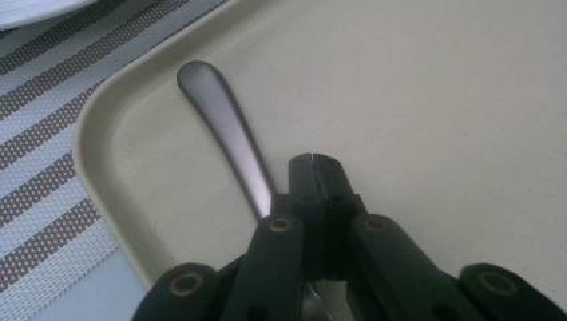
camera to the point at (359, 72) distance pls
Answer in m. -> 0.131
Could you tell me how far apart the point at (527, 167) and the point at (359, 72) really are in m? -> 0.079
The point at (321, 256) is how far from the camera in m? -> 0.077
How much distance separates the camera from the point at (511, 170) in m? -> 0.117
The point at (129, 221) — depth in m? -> 0.107
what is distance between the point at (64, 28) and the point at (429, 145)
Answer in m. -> 0.182
